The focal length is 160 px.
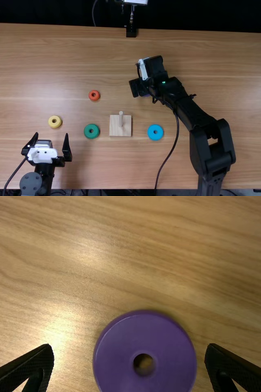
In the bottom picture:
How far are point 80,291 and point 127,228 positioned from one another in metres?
0.069

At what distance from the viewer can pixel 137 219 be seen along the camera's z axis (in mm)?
142

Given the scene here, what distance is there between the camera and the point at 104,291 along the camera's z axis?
13.7 cm

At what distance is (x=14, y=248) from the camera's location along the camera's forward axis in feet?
0.475

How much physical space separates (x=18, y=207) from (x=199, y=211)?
0.168 meters

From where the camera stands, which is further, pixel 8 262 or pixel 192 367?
pixel 8 262

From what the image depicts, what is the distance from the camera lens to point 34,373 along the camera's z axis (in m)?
0.079

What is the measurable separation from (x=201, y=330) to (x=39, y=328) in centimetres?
13.8

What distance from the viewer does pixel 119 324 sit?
0.113 metres

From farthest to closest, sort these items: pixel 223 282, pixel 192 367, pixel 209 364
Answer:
pixel 223 282 → pixel 192 367 → pixel 209 364

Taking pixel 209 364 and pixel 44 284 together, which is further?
pixel 44 284

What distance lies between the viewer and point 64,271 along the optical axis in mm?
140

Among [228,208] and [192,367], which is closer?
[192,367]

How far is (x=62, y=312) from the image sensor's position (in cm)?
13.7

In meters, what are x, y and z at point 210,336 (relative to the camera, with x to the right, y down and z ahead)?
(0.068, 0.034, 0.129)

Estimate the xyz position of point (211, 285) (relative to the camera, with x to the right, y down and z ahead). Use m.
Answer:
(0.070, -0.008, 0.133)

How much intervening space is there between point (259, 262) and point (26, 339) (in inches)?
8.31

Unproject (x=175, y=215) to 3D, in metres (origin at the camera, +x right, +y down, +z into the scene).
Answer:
(0.042, -0.071, 0.140)

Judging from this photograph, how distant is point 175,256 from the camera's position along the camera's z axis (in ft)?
0.450

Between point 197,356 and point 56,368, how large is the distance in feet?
0.386

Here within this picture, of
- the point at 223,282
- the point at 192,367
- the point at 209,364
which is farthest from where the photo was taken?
the point at 223,282

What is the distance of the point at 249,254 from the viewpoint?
0.134 meters

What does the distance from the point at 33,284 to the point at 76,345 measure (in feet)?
0.220
